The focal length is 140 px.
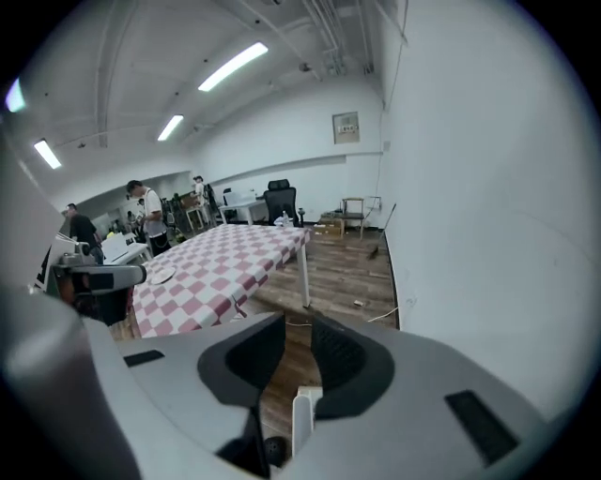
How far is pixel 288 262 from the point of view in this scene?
6.577 feet

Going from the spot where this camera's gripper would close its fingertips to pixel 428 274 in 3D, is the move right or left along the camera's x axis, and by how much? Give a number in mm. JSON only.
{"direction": "right", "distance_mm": 713}

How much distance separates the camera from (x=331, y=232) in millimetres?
2701

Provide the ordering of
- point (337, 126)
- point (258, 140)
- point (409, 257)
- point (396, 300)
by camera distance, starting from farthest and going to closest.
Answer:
point (258, 140) → point (337, 126) → point (396, 300) → point (409, 257)

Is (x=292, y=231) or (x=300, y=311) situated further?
(x=300, y=311)

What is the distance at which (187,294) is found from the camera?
465 millimetres

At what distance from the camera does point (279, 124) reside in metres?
2.395

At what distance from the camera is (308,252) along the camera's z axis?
7.169 ft

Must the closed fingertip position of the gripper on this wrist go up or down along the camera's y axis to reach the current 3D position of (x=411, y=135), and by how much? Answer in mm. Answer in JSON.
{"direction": "up", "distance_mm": 932}

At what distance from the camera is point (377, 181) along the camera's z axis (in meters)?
2.240

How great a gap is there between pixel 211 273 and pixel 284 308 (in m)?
0.870

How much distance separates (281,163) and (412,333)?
10.822 ft

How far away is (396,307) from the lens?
1.050m

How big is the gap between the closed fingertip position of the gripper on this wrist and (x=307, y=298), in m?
1.193

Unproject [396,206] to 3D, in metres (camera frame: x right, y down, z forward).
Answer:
(1.192, -0.449, 1.518)

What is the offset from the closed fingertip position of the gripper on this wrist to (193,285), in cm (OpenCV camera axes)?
(-45.0, 13.0, 41.1)

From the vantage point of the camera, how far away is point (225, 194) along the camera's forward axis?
9.153 feet

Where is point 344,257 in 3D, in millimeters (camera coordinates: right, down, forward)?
(627, 200, 1943)

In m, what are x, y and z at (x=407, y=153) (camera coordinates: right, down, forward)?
(0.991, -0.833, 0.994)

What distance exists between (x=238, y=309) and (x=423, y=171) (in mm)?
1311

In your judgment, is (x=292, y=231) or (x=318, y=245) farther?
(x=318, y=245)

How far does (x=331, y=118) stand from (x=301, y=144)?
75.2cm

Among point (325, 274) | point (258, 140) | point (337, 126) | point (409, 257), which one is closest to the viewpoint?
point (409, 257)

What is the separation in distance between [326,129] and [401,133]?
156.2cm

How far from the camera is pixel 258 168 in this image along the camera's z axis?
3032mm

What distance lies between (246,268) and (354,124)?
2830 millimetres

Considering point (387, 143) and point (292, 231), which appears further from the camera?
point (387, 143)
